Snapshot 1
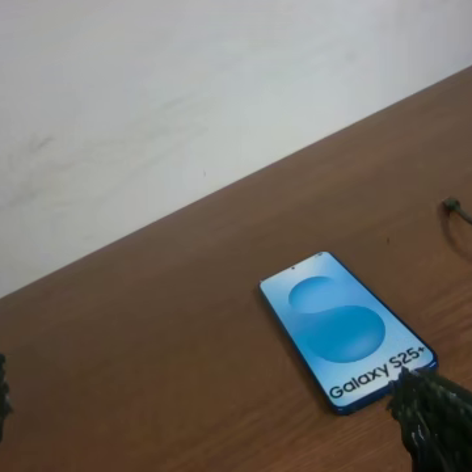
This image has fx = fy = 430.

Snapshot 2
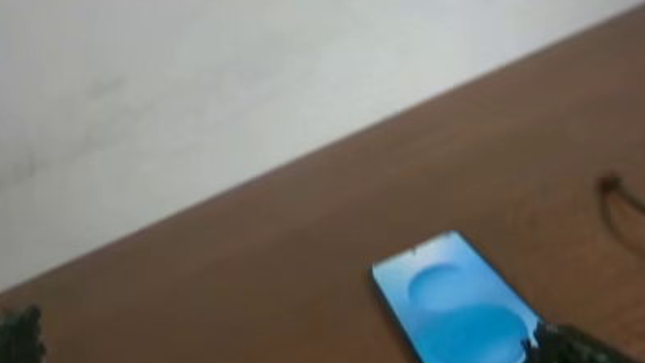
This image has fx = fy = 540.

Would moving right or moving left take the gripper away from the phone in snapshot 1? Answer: left
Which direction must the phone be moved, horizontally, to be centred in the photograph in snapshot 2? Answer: left
